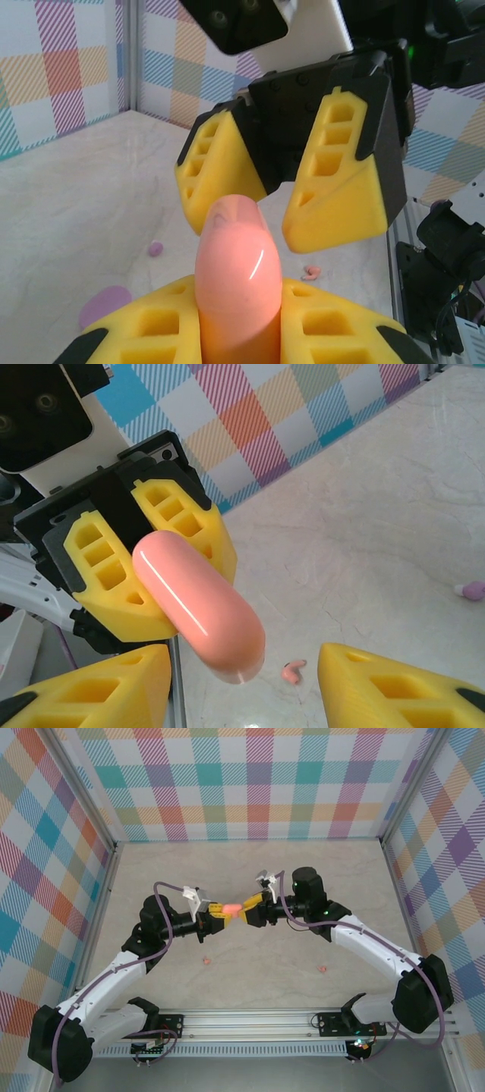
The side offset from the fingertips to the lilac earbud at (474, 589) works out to 23.6 centimetres right.
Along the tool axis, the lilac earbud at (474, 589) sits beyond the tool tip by 18.3 centimetres.
